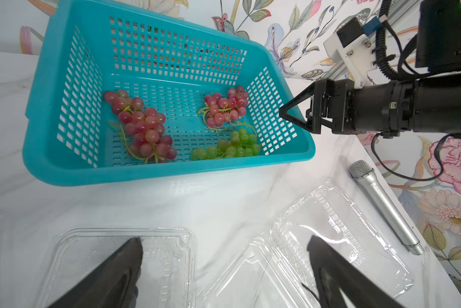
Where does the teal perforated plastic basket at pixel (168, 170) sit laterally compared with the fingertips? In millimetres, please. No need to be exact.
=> left 59 millimeters
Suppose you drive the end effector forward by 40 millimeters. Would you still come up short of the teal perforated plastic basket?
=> yes
